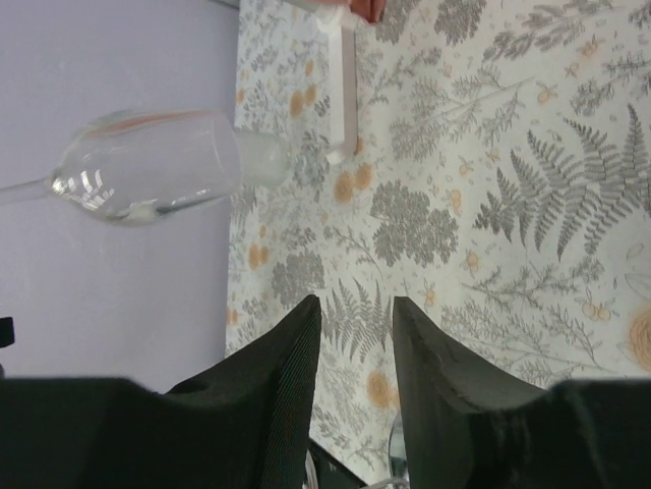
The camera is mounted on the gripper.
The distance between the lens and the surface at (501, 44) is 14 inches.
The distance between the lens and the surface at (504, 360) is 14 inches.
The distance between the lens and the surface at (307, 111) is 24 inches.
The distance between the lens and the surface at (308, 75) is 24 inches.
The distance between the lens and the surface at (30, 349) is 29 inches.
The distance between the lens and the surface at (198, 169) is 11 inches.
